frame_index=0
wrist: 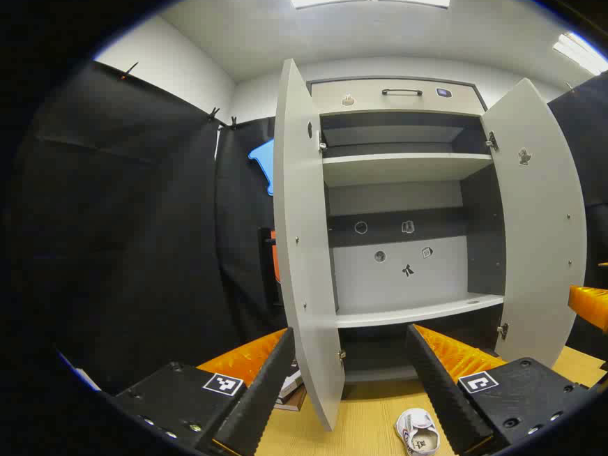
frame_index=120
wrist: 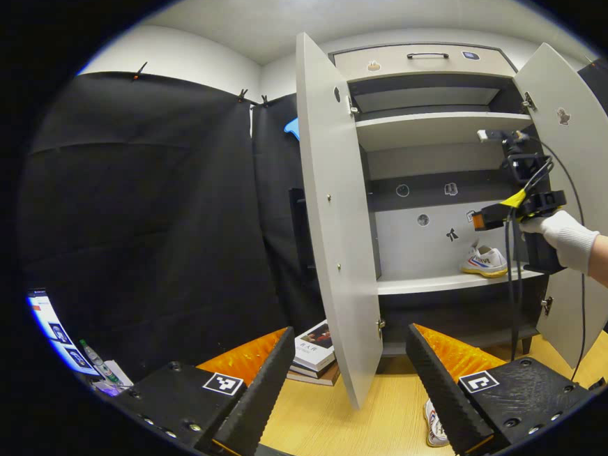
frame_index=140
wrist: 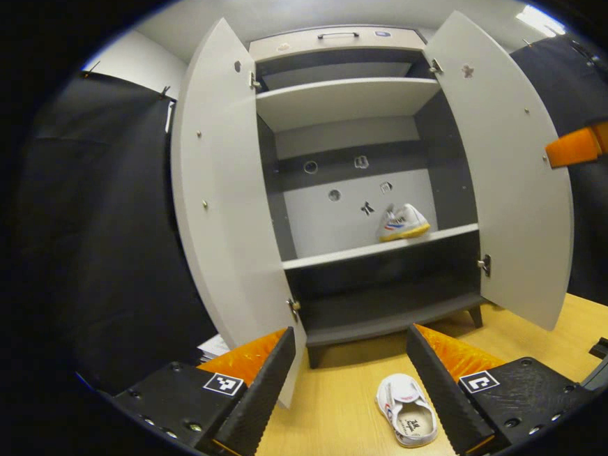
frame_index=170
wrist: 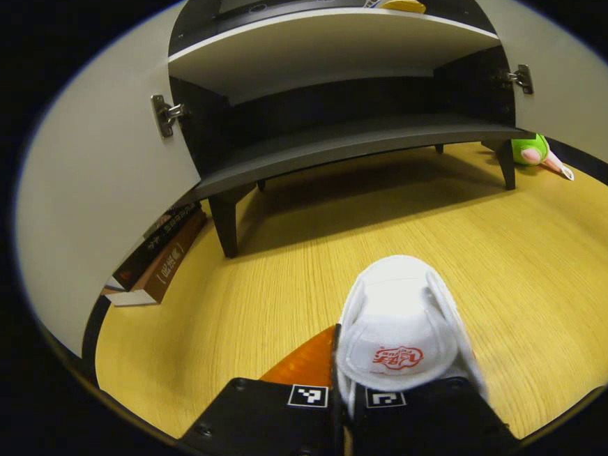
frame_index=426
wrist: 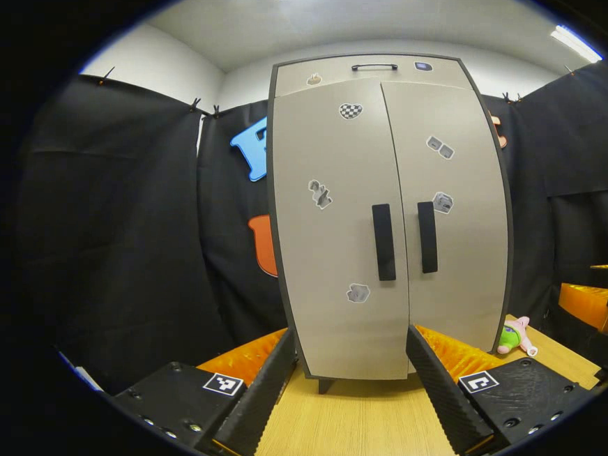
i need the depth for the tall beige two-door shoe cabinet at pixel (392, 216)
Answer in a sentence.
It's 36.6 cm away.
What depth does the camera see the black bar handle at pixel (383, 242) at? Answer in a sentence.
The depth is 36.8 cm.
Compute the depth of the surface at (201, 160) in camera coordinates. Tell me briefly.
Close to 92.3 cm.
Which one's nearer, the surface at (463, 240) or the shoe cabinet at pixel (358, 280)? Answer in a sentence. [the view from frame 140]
The surface at (463, 240) sits closer.
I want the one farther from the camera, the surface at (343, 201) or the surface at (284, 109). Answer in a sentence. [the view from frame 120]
I think the surface at (284, 109).
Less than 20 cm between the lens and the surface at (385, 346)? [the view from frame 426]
no
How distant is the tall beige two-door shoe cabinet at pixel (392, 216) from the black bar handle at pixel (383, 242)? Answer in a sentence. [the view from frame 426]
The distance is about 5.4 cm.
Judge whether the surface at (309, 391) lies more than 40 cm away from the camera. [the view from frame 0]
no
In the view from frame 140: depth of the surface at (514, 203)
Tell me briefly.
Estimated at 25.4 cm.
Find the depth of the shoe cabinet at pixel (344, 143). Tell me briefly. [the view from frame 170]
About 20.5 cm.
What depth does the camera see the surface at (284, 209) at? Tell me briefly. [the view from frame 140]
Looks like 61.7 cm.
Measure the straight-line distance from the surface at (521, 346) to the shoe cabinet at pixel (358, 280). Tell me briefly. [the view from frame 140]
Looks like 51.2 cm.
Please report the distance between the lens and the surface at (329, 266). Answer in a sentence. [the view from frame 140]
The camera is 63.9 cm from the surface at (329, 266).
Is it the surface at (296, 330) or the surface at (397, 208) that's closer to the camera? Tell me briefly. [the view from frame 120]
Looks like the surface at (397, 208).
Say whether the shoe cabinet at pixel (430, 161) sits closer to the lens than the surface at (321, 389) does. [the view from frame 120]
no
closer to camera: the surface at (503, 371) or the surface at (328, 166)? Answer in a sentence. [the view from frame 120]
It looks like the surface at (503, 371) is nearer.
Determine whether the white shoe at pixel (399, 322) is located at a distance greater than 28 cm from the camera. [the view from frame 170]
no
